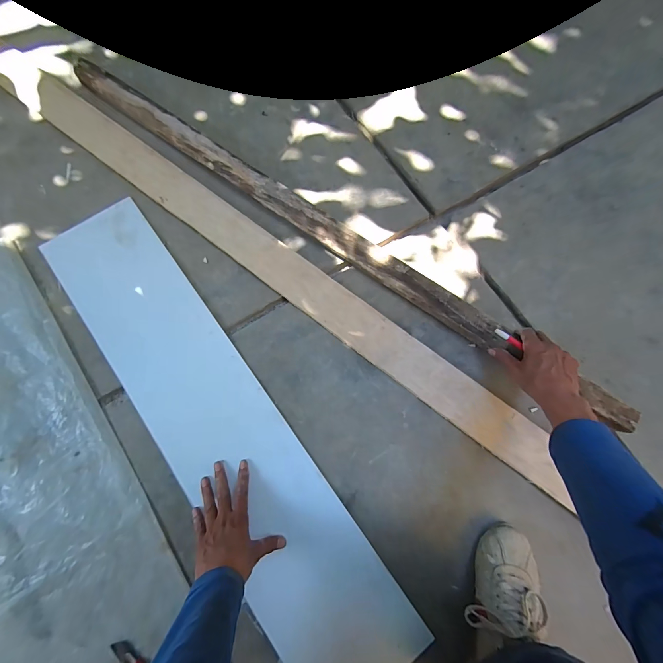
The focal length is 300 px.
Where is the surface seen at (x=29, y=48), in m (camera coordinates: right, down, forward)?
(-0.718, -0.673, 0.712)

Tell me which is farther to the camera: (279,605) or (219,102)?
(219,102)

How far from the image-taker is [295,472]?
1.728 feet

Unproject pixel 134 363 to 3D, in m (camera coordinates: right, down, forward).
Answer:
(-0.375, 0.062, 0.570)

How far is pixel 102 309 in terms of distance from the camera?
1.909 ft

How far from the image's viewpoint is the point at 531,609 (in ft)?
1.491

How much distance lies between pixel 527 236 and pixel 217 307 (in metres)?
0.670

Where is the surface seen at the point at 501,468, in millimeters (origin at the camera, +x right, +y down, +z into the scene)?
(309, 248, 543)

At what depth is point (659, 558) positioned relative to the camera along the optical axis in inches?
9.86

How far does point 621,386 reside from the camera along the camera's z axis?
597 millimetres

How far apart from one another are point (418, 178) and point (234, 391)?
0.606 metres

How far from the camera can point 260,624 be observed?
46.9 centimetres

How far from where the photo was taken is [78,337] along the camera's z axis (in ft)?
1.890

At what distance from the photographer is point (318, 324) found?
1.940 ft

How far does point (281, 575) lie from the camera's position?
1.602 ft

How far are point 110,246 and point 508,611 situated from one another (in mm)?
939

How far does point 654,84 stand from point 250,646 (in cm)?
145.9

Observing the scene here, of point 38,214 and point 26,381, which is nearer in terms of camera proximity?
point 26,381

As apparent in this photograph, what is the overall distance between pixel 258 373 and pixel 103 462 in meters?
0.308

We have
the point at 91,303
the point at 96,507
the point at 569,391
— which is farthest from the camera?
the point at 91,303

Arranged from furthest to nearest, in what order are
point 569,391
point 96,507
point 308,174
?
point 308,174 > point 96,507 > point 569,391

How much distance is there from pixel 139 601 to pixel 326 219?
72.3cm
